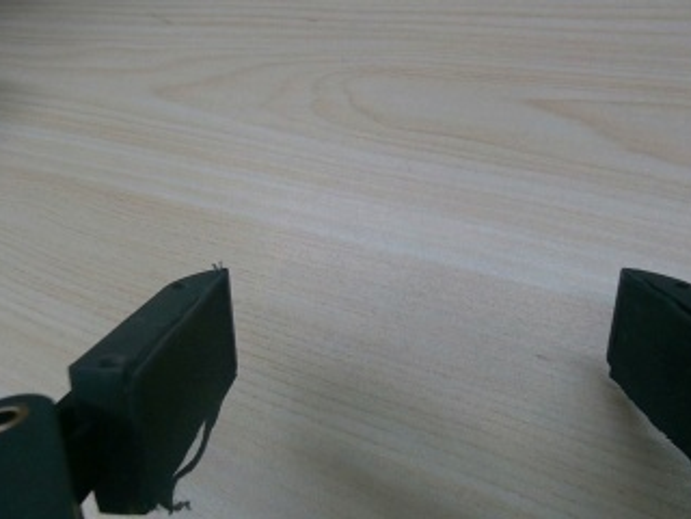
Q1. The point at 337,171 further away than the point at 556,267?
A1. Yes.

Q2. Taking depth into account, what's the distance between the point at 556,267 and the point at 558,409? [centimetres]
A2. About 3.7 cm.

Q3. The point at 271,290 — depth? [centimetres]
A3. About 13.7 cm.

Q4. Less than 28 cm between the lens and the point at 152,104?
A4. Yes.

Q5. For this image, determine the depth of the point at 558,409. [centimetres]
A5. About 10.0 cm.

Q6. How far is the point at 201,174 from where the picture was taken? [centimetres]
A6. About 17.3 cm.

Q7. Say whether the point at 398,83 is located less than 7.4 cm from the camera that shot this.
A7. No.

